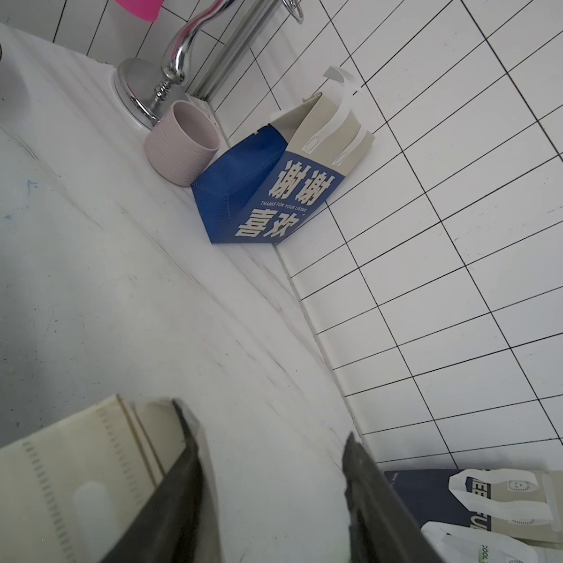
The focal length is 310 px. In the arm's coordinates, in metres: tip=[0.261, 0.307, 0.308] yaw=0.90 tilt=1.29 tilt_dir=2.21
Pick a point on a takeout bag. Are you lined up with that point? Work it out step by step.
Takeout bag: at (279, 172)
Going straight down, the gripper lands at: (32, 532)
Offset right in the picture ≈ 0.099 m
Offset up in the picture ≈ 0.399 m
Picture right, in the arm's axes = (cos(yaw), sin(yaw)) = (cos(0.90), sin(0.90)) = (0.622, 0.783)
Picture up, in the arm's axes = (-sin(yaw), cos(yaw)) = (-0.783, 0.622)
Move = offset right · picture right + offset up · picture up = 0.099 · (0.622, 0.783) + 0.399 · (-0.783, 0.622) = (-0.251, 0.326) m
Goal = tip + move = (0.261, 0.307) + (-0.251, 0.326) = (0.010, 0.633) m
Length of the move = √((-0.251)² + 0.326²) = 0.411 m
Lined up (within 0.02 m)? 0.411 ≥ 0.02, so no
